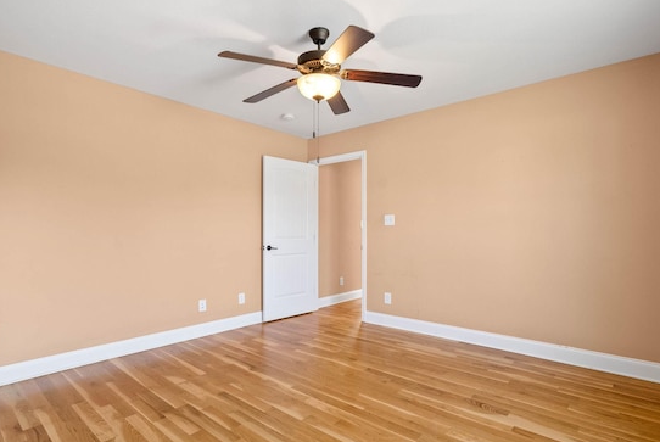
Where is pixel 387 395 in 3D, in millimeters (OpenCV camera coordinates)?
(412, 1250, 2493)

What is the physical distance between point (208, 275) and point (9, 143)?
2.12 m

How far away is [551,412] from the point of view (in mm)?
2279

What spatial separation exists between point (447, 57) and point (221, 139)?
103 inches

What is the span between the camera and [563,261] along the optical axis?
3185 millimetres

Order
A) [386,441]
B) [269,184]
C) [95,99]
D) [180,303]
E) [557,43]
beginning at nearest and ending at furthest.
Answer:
[386,441], [557,43], [95,99], [180,303], [269,184]

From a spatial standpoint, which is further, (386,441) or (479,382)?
(479,382)

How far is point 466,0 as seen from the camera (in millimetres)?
2149

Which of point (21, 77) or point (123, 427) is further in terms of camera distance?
point (21, 77)

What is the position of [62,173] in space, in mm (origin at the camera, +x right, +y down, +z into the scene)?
(-2299, -407, 2940)

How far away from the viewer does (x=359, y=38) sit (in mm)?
1928

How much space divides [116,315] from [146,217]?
0.98 metres

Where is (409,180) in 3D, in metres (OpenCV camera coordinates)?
(0.95, -0.48, 4.22)

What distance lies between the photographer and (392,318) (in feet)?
14.1

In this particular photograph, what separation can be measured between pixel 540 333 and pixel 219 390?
2.88 metres

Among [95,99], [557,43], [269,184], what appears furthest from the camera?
[269,184]

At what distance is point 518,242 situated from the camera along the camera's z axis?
344 centimetres

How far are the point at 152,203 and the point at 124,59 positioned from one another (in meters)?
1.36

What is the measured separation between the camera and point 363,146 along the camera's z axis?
4.63 metres

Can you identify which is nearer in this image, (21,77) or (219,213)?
(21,77)

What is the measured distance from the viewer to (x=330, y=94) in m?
2.43

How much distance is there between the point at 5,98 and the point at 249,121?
7.56 ft

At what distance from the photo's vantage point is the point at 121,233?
10.8ft
